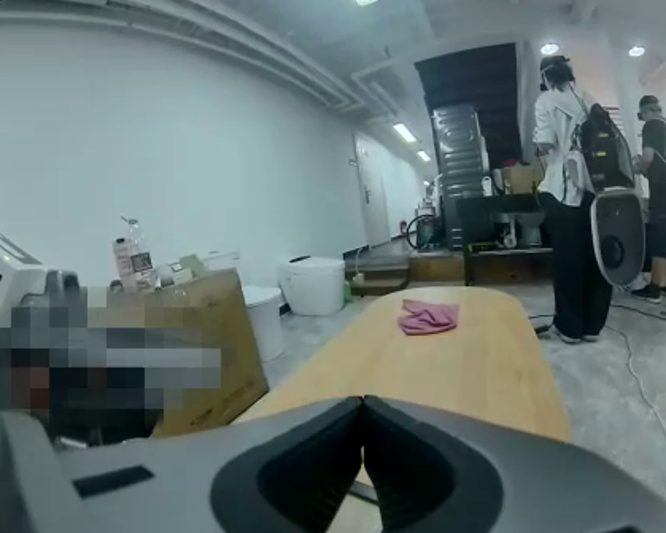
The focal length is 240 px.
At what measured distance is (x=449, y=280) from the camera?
7.817 ft

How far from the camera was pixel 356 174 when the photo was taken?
3.731 metres

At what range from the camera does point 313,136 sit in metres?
2.811

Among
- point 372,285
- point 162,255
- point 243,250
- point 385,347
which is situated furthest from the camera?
point 372,285

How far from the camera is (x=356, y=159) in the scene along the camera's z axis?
12.348 ft

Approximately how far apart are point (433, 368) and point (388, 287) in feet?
6.274

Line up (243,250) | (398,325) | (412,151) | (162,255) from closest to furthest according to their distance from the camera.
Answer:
(398,325), (162,255), (243,250), (412,151)

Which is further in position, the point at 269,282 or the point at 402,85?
the point at 402,85

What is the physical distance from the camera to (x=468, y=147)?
7.192 feet

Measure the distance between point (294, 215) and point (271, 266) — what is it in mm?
639

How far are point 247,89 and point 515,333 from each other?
8.711 ft

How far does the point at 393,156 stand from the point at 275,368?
18.135 feet

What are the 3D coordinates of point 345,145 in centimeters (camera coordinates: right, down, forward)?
(16.5, -185.5, 347.4)

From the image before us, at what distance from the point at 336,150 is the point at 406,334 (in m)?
3.254

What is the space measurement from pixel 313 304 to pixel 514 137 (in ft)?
12.220

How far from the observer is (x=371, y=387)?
37.9 cm

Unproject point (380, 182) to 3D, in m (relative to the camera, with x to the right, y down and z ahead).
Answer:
(0.926, -1.695, 4.586)

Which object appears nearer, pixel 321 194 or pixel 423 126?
pixel 321 194

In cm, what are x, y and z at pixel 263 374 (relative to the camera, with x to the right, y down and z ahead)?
(-36.0, 53.5, 111.9)

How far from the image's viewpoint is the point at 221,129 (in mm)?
1746

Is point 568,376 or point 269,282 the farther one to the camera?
point 269,282

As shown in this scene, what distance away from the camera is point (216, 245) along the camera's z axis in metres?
1.705

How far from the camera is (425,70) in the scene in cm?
236.0
